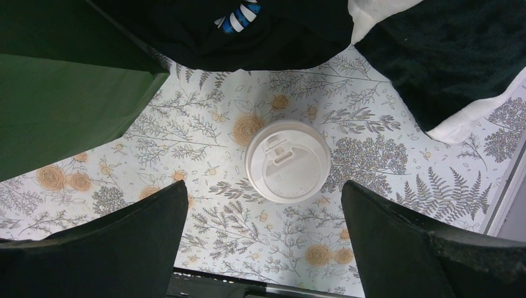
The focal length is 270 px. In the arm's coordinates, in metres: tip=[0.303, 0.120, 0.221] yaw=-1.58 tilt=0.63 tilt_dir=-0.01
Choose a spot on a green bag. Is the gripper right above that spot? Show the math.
Green bag: at (81, 79)
Spot straight below the gripper: (265, 142)
Offset right in the picture: about -0.125 m
Offset up in the picture: about 0.059 m
Picture right, in the arm's axes = (cos(yaw), sin(yaw)) = (cos(-1.58), sin(-1.58)) = (-0.009, -1.000)
Picture up, in the arm's axes = (-sin(yaw), cos(yaw)) = (1.000, -0.009)
Move = offset right * picture right + offset up * picture up = -0.125 * (-0.009, -1.000) + 0.059 * (1.000, -0.009) = (0.060, 0.124) m
Goal = tip + move = (0.303, 0.120) + (0.060, 0.124) = (0.363, 0.244) m
Length of the move = sqrt(0.060^2 + 0.124^2) = 0.138 m
Lined up (within 0.02 m)? 0.138 >= 0.02, so no
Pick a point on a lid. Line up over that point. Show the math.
Lid: at (287, 158)
Spot straight below the gripper: (265, 142)
Offset right in the picture: about 0.021 m
Offset up in the picture: about -0.017 m
Picture right, in the arm's axes = (cos(yaw), sin(yaw)) = (cos(-1.58), sin(-1.58)) = (-0.009, -1.000)
Picture up, in the arm's axes = (-sin(yaw), cos(yaw)) = (1.000, -0.009)
Move = offset right * picture right + offset up * picture up = 0.021 * (-0.009, -1.000) + (-0.017) * (1.000, -0.009) = (-0.017, -0.021) m
Goal = tip + move = (0.303, 0.120) + (-0.017, -0.021) = (0.286, 0.099) m
Length of the move = sqrt((-0.017)^2 + (-0.021)^2) = 0.027 m
Lined up to begin with (within 0.02 m)? 0.027 >= 0.02, so no
